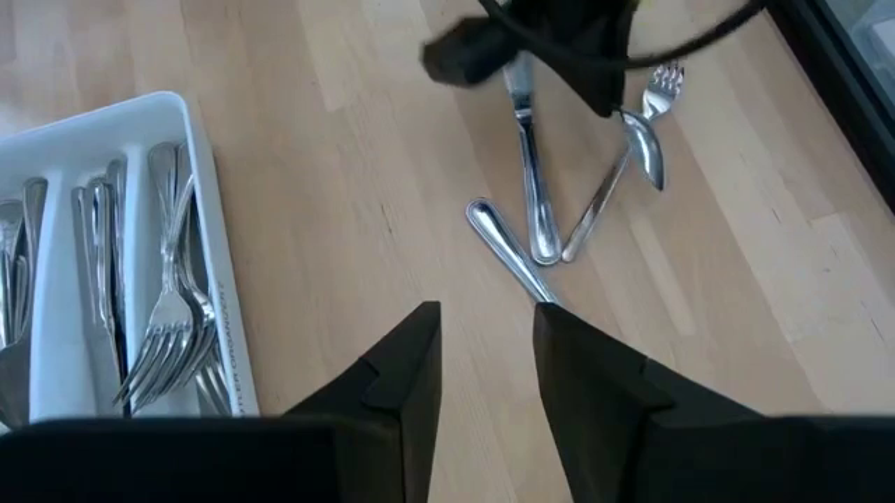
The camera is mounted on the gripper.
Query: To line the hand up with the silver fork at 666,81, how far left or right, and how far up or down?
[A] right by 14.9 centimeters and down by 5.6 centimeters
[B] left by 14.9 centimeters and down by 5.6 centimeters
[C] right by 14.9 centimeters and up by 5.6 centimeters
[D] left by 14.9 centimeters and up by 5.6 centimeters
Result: [C] right by 14.9 centimeters and up by 5.6 centimeters
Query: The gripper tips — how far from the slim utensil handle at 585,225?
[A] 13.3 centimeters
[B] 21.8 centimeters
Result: [B] 21.8 centimeters
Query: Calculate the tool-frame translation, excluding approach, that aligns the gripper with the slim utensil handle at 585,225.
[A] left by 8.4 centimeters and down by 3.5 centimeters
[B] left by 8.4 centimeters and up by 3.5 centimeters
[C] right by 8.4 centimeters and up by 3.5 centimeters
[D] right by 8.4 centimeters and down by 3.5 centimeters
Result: [D] right by 8.4 centimeters and down by 3.5 centimeters
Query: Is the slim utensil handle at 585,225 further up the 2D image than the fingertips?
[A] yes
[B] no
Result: [A] yes
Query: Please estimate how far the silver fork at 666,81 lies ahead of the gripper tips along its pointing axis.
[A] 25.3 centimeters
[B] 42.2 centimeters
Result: [A] 25.3 centimeters
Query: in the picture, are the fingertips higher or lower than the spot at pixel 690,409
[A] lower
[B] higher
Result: [B] higher
